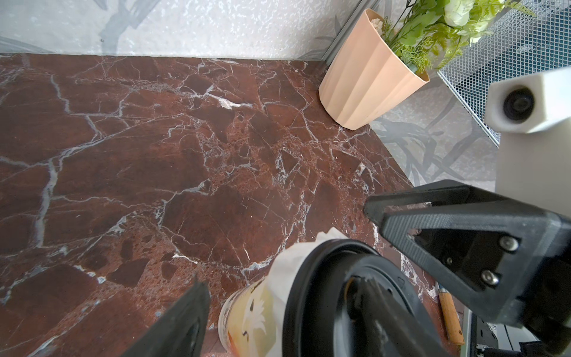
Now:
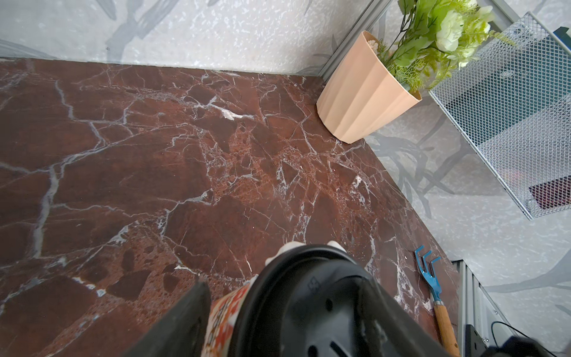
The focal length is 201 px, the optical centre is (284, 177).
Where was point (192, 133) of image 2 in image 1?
[189, 123]
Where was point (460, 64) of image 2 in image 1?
[472, 40]
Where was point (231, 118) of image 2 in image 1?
[229, 107]
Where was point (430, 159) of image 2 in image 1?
[439, 144]
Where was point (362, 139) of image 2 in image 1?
[367, 125]
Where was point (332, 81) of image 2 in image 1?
[333, 65]
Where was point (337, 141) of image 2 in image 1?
[340, 128]
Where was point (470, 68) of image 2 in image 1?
[483, 44]
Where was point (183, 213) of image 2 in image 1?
[181, 203]
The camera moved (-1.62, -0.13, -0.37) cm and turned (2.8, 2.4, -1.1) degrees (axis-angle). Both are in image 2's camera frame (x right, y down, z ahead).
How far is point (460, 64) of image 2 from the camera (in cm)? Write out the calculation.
Same point in image 1: (472, 40)
Lens distortion: small, but non-square pixels can throw off triangulation
Estimated depth ≈ 40.7 cm
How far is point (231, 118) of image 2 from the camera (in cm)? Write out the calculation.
Same point in image 1: (229, 107)
Lens distortion: small
Without the rotation = (229, 107) rotated by (-2.8, -2.4, 1.1) degrees = (222, 116)
Disparity in x = 222 - 231 = -9 px, too small to triangulate
Estimated depth ≈ 36.2 cm
